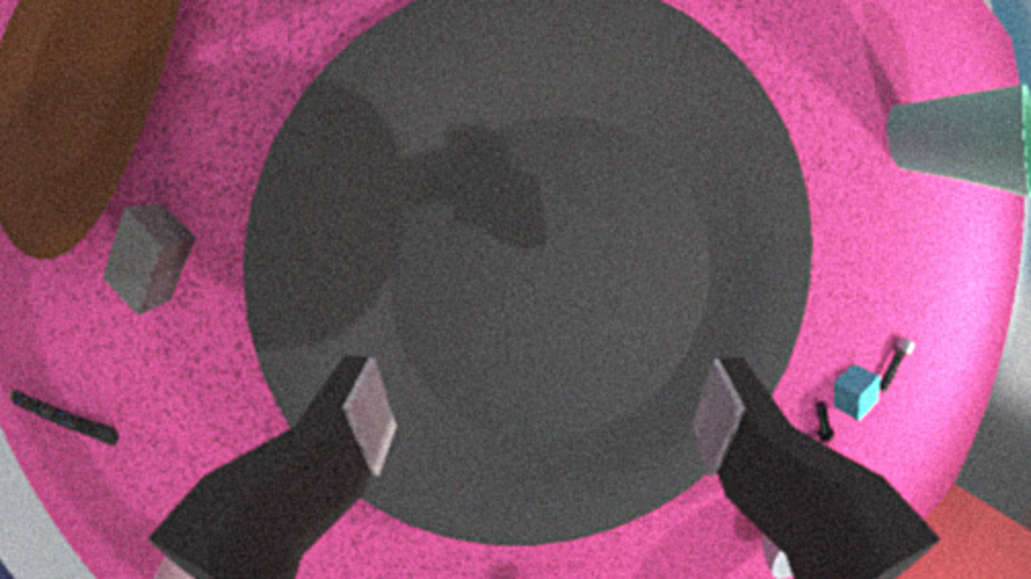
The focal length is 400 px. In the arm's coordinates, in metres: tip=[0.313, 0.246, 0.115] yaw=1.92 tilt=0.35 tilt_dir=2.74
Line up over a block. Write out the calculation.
Block: pixel (148, 257)
Going straight down, the gripper lands at: (500, 312)
Error right in the image ≈ -0.135 m
Error up in the image ≈ 0.031 m
Image right, in the arm's axes = (cos(yaw), sin(yaw)) = (cos(1.92), sin(1.92)) = (-0.342, 0.940)
Image up, in the arm's axes = (-sin(yaw), cos(yaw)) = (-0.940, -0.342)
Move = error right × image right + error up × image up = -0.135 × (-0.342, 0.940) + 0.031 × (-0.940, -0.342) = (0.017, -0.138) m
Target = tip + move = (0.313, 0.246) + (0.017, -0.138) = (0.330, 0.108) m
Distance to move = √(0.017² + (-0.138)²) = 0.139 m
Lined up to begin with (within 0.02 m)? 0.139 ≥ 0.02, so no
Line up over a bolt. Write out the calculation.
Bolt: pixel (824, 428)
Going straight down, the gripper lands at: (500, 312)
Error right in the image ≈ 0.221 m
Error up in the image ≈ -0.106 m
Image right, in the arm's axes = (cos(yaw), sin(yaw)) = (cos(1.92), sin(1.92)) = (-0.342, 0.940)
Image up, in the arm's axes = (-sin(yaw), cos(yaw)) = (-0.940, -0.342)
Move = error right × image right + error up × image up = 0.221 × (-0.342, 0.940) + (-0.106) × (-0.940, -0.342) = (0.024, 0.244) m
Target = tip + move = (0.313, 0.246) + (0.024, 0.244) = (0.337, 0.490) m
Distance to move = √(0.024² + 0.244²) = 0.245 m
Lined up to begin with (within 0.02 m)? 0.245 ≥ 0.02, so no
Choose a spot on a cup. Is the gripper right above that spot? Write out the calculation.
Cup: pixel (968, 138)
Going straight down, the gripper lands at: (500, 312)
Error right in the image ≈ 0.259 m
Error up in the image ≈ 0.100 m
Image right, in the arm's axes = (cos(yaw), sin(yaw)) = (cos(1.92), sin(1.92)) = (-0.342, 0.940)
Image up, in the arm's axes = (-sin(yaw), cos(yaw)) = (-0.940, -0.342)
Move = error right × image right + error up × image up = 0.259 × (-0.342, 0.940) + 0.100 × (-0.940, -0.342) = (-0.183, 0.209) m
Target = tip + move = (0.313, 0.246) + (-0.183, 0.209) = (0.130, 0.455) m
Distance to move = √((-0.183)² + 0.209²) = 0.278 m
Lined up (within 0.02 m)? 0.278 ≥ 0.02, so no
